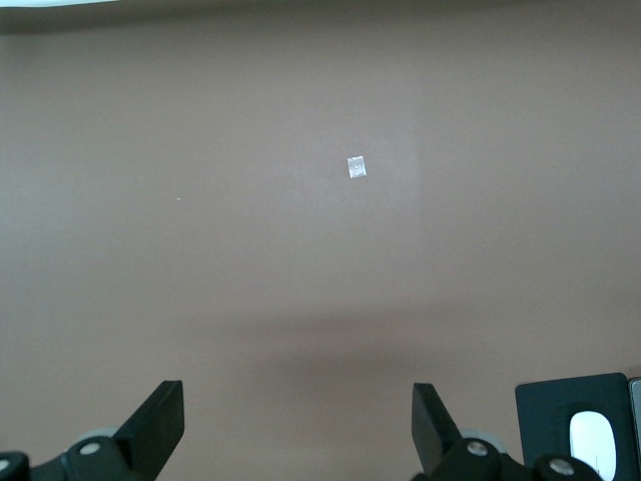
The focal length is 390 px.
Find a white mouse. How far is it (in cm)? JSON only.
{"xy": [593, 446], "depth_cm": 56.7}
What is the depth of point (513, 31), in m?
0.56
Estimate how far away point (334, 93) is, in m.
0.58
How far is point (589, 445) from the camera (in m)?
0.57
